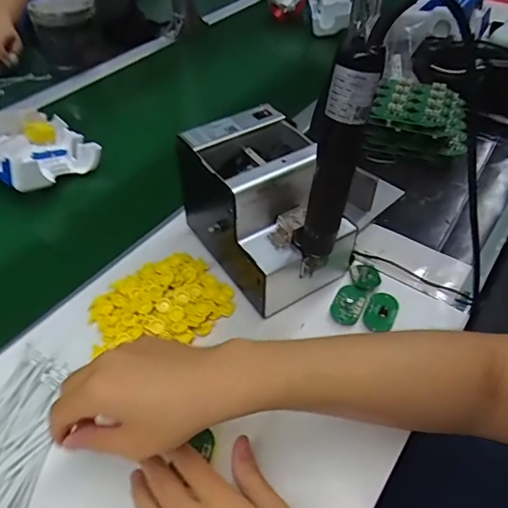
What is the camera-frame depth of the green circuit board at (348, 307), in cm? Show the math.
Edge pixels: (356, 286), (339, 324)
Actual span parallel to the image plane ≈ 4.7 cm
Span in the image = √((356 − 339)² + (324 − 286)²) = 42 px
Focal length ≈ 460 px
Distance from the camera = focal length × actual span / span in the image = 460 × 4.7 / 42 = 51.5 cm
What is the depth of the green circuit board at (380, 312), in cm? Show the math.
Edge pixels: (380, 292), (380, 332)
Actual span parallel to the image plane ≈ 4.5 cm
Span in the image = 332 − 292 = 40 px
Distance from the camera = focal length × actual span / span in the image = 460 × 4.5 / 40 = 51.8 cm
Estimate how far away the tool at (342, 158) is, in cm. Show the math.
Edge pixels: (365, 40), (305, 257)
Actual span parallel to the image plane ≈ 19.8 cm
Span in the image = √((365 − 305)² + (257 − 40)²) = 225 px
Distance from the camera = focal length × actual span / span in the image = 460 × 19.8 / 225 = 40.5 cm
